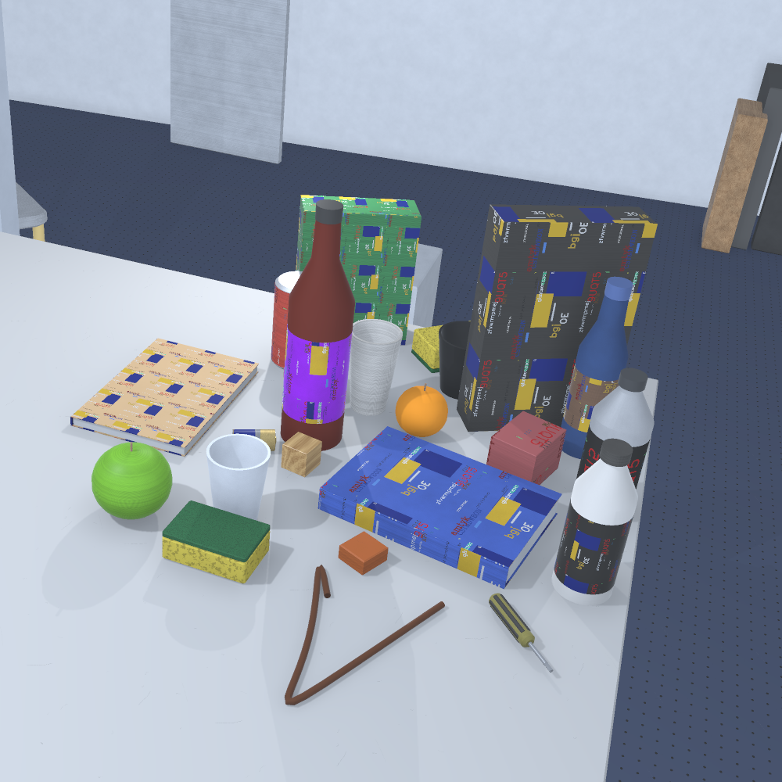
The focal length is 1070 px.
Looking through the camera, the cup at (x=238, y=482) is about 1.11 metres away.
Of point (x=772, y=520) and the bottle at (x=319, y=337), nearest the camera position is the bottle at (x=319, y=337).
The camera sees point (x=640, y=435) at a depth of 1.17 metres.
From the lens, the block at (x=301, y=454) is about 1.23 metres away.
